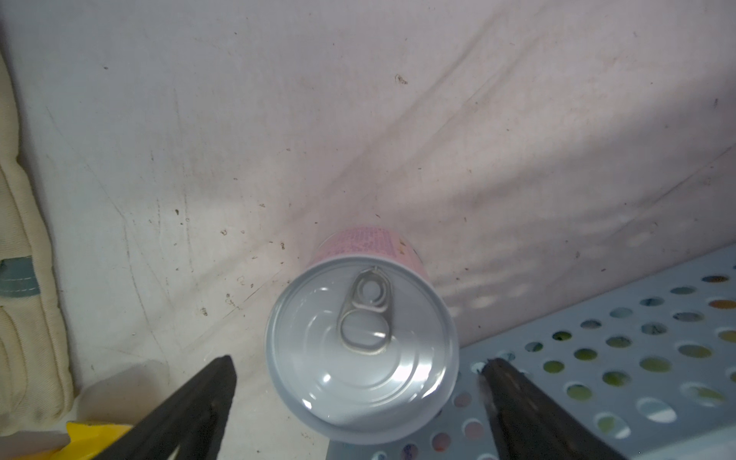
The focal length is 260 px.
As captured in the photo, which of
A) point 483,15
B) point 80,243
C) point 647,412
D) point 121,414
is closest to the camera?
point 647,412

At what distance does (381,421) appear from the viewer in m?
0.106

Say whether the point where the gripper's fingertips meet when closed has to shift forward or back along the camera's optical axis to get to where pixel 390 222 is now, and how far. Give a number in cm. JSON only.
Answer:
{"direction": "forward", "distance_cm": 5.6}

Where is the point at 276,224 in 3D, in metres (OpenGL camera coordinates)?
(-0.052, 0.001, -0.156)

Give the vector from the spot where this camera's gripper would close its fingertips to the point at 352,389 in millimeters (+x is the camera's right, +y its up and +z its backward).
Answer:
(-4, -11, -9)

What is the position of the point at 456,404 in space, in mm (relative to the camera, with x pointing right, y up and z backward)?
(45, -79, -123)

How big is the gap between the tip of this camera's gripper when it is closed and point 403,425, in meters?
0.032

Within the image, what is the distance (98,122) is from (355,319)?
0.603 feet

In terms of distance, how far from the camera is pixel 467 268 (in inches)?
6.07

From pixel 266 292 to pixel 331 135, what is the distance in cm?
9.9

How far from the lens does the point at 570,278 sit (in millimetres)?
152

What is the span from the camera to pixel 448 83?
0.138 meters

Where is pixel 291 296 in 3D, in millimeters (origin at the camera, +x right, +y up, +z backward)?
(-27, -25, -99)

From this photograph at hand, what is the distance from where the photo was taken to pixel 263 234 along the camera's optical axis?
0.516ft

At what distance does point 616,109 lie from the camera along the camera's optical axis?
0.136m

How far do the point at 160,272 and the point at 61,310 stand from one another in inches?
3.07

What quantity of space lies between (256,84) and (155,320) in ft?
0.511

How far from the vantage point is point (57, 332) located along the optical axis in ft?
0.551

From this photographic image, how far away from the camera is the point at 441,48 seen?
13.5cm

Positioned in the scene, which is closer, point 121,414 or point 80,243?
point 80,243

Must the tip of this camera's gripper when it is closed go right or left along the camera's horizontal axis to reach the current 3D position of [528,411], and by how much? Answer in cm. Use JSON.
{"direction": "right", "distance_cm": 4.9}

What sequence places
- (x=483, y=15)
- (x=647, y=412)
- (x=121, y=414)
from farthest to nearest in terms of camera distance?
(x=121, y=414)
(x=483, y=15)
(x=647, y=412)

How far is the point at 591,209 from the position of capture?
0.475 feet

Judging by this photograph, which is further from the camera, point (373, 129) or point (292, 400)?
point (373, 129)

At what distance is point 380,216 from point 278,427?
0.514ft

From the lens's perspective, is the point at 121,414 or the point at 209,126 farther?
the point at 121,414

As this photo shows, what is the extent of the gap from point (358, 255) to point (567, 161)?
0.426 ft
